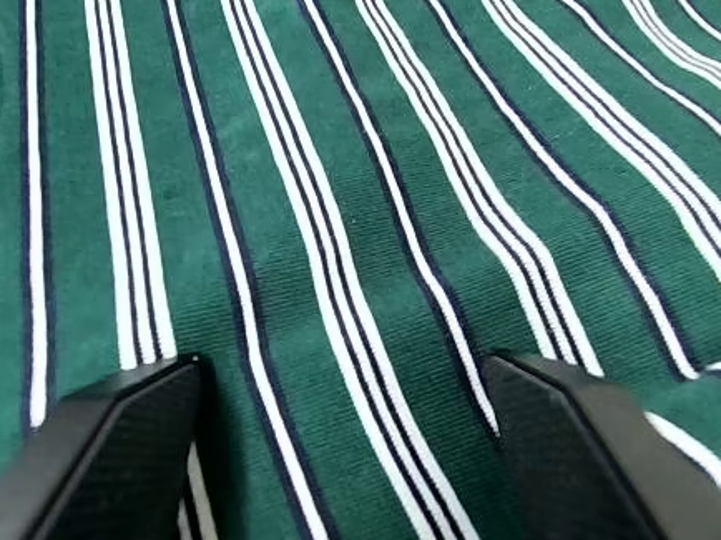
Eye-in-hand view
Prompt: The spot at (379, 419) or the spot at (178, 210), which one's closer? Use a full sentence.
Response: Weighing the spot at (178, 210) against the spot at (379, 419) for camera distance, the nearer is the spot at (379, 419).

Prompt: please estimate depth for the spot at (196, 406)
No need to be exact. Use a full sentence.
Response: The camera is separated from the spot at (196, 406) by 9 cm.

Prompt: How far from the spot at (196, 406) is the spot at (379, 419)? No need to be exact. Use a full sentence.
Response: Measured in 3D, the distance from the spot at (379, 419) to the spot at (196, 406) is 3 cm.

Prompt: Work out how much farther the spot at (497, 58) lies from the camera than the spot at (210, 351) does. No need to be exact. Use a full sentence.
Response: Seen from the camera, the spot at (497, 58) lies further off than the spot at (210, 351) by about 6 cm.

